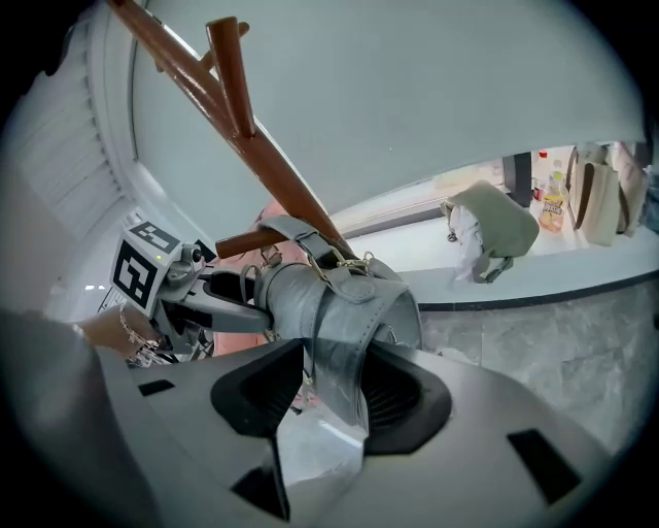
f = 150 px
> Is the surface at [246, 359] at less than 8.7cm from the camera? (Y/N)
Y
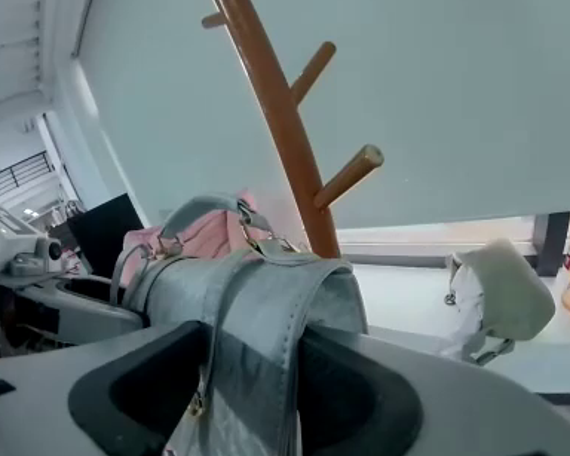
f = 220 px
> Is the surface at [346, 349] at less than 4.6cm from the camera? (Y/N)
N
